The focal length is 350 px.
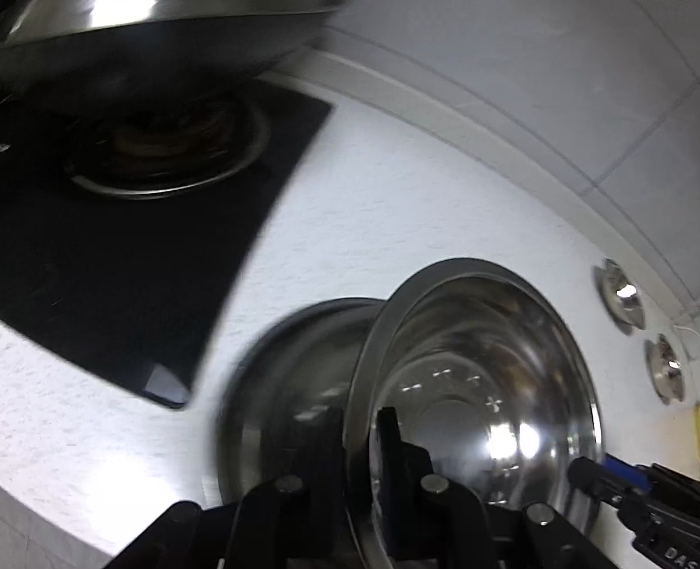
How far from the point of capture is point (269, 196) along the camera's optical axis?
0.279m

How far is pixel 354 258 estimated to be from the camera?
27.5 centimetres

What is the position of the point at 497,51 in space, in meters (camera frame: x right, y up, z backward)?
(0.190, 0.321, -0.359)

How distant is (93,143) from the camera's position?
0.231 meters

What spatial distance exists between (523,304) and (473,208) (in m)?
0.269

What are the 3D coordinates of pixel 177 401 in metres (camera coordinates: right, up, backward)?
(-0.097, -0.062, -0.168)

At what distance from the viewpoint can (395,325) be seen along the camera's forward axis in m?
0.118

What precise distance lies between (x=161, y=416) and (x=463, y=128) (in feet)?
1.616

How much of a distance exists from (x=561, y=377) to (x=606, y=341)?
32.1 centimetres

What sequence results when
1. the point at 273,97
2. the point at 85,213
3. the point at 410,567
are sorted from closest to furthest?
the point at 410,567 < the point at 85,213 < the point at 273,97

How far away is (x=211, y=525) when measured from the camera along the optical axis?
6.1 centimetres

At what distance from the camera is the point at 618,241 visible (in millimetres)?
506

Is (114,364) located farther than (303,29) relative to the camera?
No

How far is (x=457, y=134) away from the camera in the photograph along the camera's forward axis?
45.8 centimetres

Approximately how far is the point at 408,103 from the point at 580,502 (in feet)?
1.596

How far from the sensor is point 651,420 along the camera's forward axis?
13.48 inches

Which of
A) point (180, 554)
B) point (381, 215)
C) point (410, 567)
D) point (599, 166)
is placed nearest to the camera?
point (180, 554)

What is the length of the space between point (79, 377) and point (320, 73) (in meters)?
0.457

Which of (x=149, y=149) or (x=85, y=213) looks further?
(x=149, y=149)

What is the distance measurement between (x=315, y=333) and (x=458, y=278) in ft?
0.301

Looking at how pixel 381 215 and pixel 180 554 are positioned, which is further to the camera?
pixel 381 215

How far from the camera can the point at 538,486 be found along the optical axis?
152 mm

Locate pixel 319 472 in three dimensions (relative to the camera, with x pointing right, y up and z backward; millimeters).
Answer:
(-9, -50, -83)
